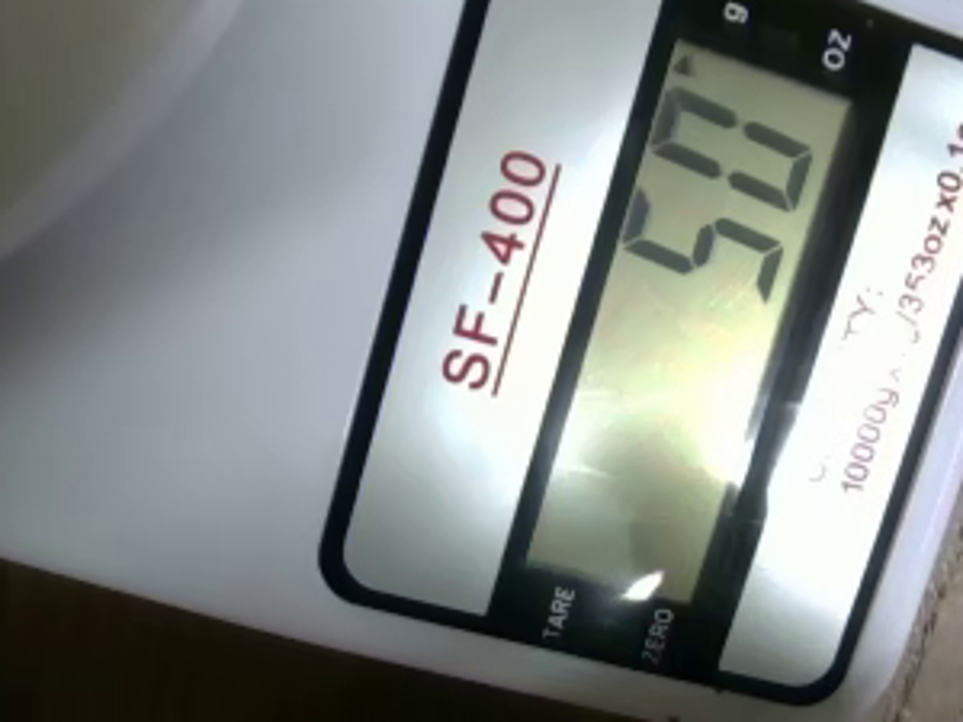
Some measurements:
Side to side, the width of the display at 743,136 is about 0.7 in.
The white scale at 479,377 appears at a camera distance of 3.9 in.
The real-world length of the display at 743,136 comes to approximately 2.0 in.
